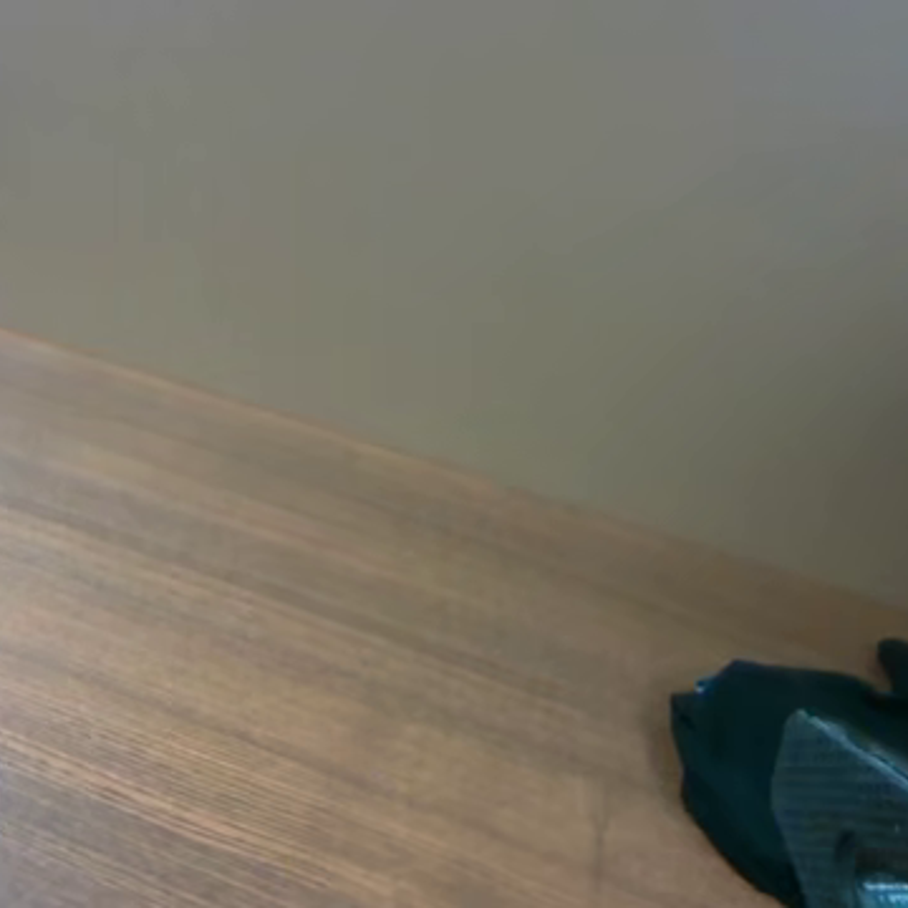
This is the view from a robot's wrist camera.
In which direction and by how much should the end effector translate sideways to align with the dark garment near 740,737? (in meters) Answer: Roughly 0.158 m to the right for the dark garment near 740,737.
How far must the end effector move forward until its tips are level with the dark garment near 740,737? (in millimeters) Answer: That'd be 223 mm.
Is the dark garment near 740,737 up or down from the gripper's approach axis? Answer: To aim directly at the dark garment near 740,737, the end effector must shift, in its own frame, down.
